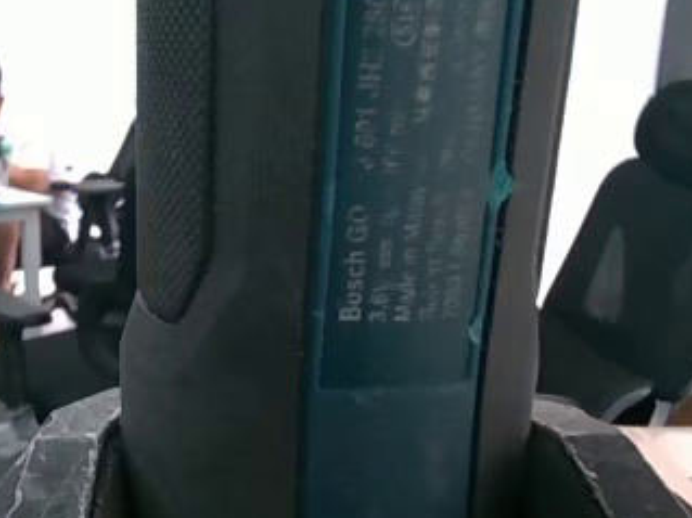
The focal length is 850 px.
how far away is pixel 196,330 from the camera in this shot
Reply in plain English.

2.6 inches from the camera.

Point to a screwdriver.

339,237

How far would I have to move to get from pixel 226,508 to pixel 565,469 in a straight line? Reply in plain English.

They're about 1.1 inches apart.

